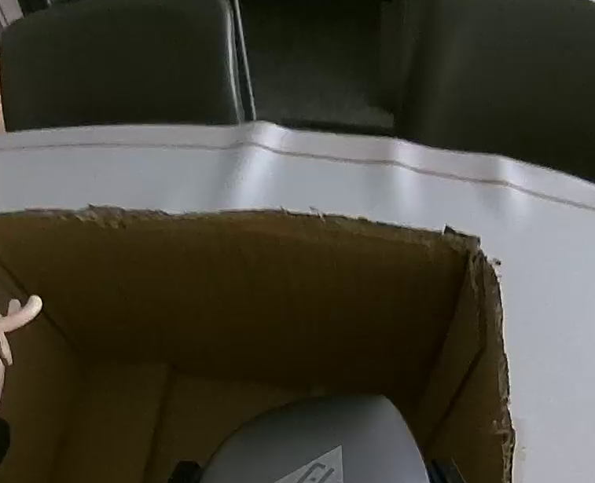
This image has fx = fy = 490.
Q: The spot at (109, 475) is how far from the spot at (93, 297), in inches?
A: Approximately 4.4 inches.
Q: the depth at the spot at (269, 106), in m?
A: The depth is 1.670 meters.
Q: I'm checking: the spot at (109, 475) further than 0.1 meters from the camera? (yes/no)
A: Yes.
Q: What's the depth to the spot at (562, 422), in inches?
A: It's about 10.2 inches away.
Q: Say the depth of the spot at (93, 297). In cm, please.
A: The spot at (93, 297) sits about 23.2 centimeters away.
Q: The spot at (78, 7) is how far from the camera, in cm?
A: Somewhere near 49.3 centimeters.
